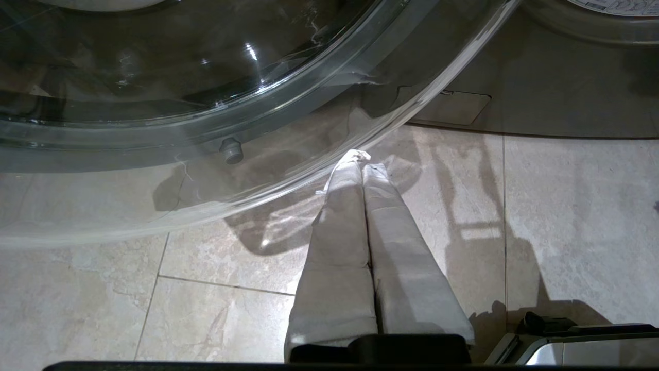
Query: what depth is the floor tiles at [206, 258] at
[A] 151.1cm
[B] 100.2cm
[C] 66.4cm
Result: C
Query: Estimate, in the real 3D scene, the distance from the floor tiles at [206, 258] to pixel [490, 159].
[A] 91.6cm
[B] 42.6cm
[C] 134.3cm
[D] 62.5cm
Result: D
Query: Quick sanity check: pixel [531, 223] more than 30cm out from the camera?
[A] Yes
[B] No
Result: A
Query: What's the camera depth reading for pixel [235, 304]?
[A] 9.9cm
[B] 63.7cm
[C] 18.4cm
[D] 34.2cm
Result: B
Query: What is the distance between the camera and pixel [470, 117]?
[A] 141.0cm
[B] 67.4cm
[C] 616.2cm
[D] 294.8cm
Result: B
Query: How far is pixel [493, 67] from me, looking through this camera?
[A] 95.0cm
[B] 171.0cm
[C] 52.8cm
Result: C
Query: I need to know which of pixel [541, 309] and pixel [490, 159] is farther from the camera.
[A] pixel [490, 159]
[B] pixel [541, 309]
Result: A
Query: Camera distance of pixel [530, 110]?
[A] 102.5cm
[B] 62.9cm
Result: B
